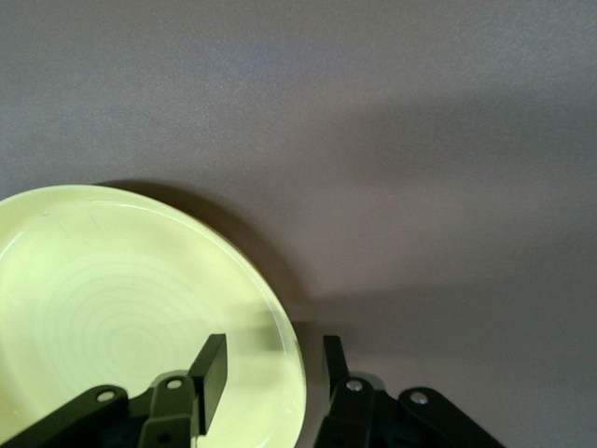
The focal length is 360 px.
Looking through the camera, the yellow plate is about 17 centimetres away.
